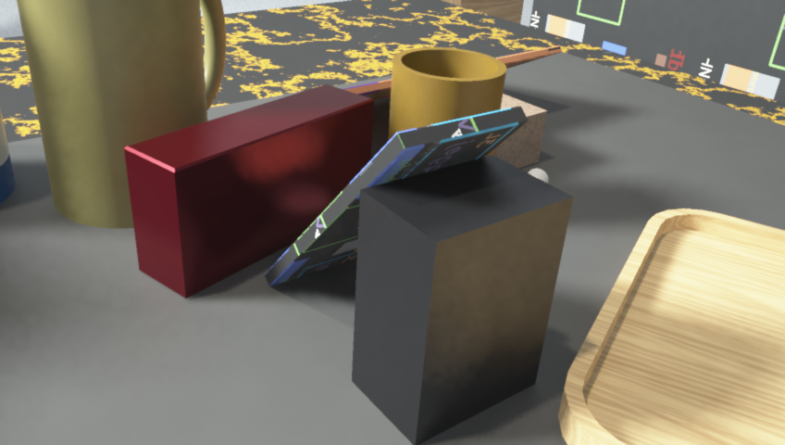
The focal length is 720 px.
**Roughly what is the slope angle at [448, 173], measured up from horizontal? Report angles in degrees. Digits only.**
0

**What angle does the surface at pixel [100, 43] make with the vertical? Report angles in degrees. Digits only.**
0

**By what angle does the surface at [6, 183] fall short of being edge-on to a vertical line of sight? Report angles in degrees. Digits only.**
0

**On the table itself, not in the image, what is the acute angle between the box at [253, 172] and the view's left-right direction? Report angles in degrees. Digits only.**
52

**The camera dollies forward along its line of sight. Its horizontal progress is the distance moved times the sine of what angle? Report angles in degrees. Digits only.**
61

